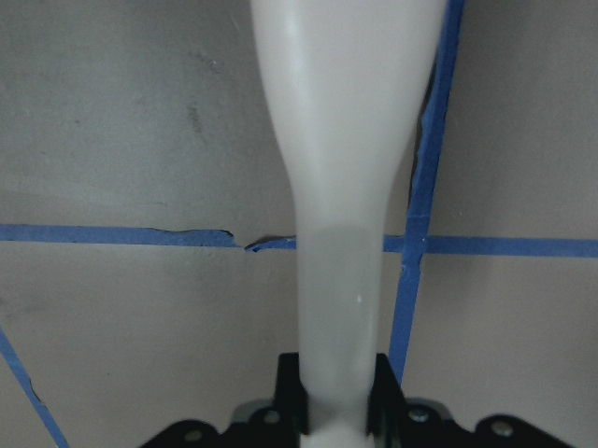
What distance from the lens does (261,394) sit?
0.893ft

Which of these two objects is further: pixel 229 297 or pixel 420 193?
pixel 229 297

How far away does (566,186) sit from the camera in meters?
0.175

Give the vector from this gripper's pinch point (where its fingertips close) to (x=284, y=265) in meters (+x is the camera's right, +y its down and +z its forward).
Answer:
(-0.021, -0.038, 0.052)

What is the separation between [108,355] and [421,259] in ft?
0.639

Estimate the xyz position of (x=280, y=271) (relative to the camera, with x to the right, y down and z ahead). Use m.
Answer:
(-0.012, 0.025, 0.213)

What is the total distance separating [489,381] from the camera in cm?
24.8

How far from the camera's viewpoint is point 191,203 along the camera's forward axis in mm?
195

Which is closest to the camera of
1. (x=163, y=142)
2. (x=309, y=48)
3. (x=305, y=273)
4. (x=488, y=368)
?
(x=309, y=48)

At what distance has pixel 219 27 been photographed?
5.99 inches

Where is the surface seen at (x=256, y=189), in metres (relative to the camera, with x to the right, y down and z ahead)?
(-0.021, -0.014, 0.188)

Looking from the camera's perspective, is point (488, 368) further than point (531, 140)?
Yes

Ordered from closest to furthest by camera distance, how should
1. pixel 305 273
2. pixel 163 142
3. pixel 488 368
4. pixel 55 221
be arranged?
pixel 305 273 < pixel 163 142 < pixel 55 221 < pixel 488 368

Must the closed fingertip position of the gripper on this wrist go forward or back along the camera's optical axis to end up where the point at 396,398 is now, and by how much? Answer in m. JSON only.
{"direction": "back", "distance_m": 0.036}

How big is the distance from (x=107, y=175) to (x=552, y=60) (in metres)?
0.181

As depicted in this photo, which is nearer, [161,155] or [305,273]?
[305,273]

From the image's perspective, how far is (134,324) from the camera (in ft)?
0.802

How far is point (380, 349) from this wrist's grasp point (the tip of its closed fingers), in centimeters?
8.7

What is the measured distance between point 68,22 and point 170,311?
0.146 m

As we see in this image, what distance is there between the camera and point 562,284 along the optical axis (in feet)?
0.667

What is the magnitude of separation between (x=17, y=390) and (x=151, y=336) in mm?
127

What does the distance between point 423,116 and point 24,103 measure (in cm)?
15.9

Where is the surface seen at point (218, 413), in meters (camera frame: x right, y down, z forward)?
(-0.058, 0.128, 0.288)

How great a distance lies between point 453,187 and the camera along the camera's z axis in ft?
0.588

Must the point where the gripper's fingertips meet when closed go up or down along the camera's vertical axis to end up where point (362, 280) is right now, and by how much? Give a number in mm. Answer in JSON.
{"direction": "up", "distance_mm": 44}

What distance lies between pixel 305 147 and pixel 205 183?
0.315ft

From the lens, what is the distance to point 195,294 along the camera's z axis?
227 mm
